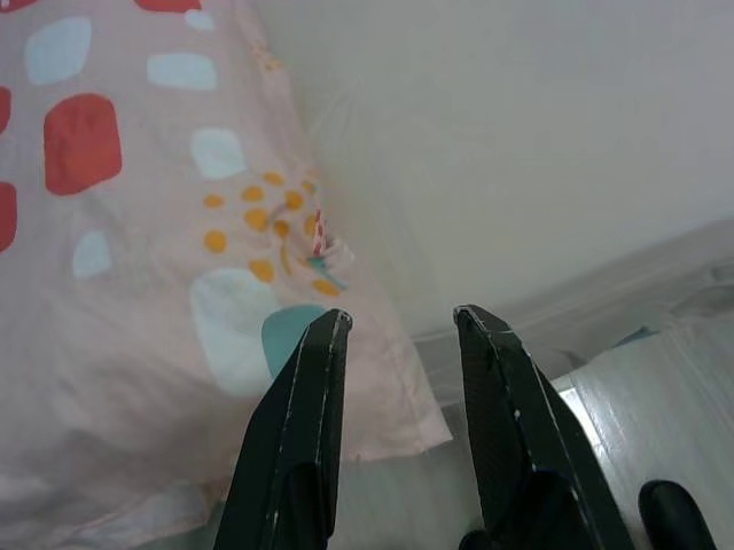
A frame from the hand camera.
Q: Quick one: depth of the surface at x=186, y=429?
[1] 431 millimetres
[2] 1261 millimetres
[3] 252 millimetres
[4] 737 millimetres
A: 3
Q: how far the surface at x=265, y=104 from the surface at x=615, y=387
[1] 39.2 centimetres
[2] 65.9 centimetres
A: 2
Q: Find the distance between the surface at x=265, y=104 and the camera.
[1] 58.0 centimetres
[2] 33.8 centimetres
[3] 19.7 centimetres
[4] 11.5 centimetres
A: 2
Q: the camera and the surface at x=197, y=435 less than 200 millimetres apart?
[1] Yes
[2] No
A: 2
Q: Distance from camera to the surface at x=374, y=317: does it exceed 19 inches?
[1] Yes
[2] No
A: 2
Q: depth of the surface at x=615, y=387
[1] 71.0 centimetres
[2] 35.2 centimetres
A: 1
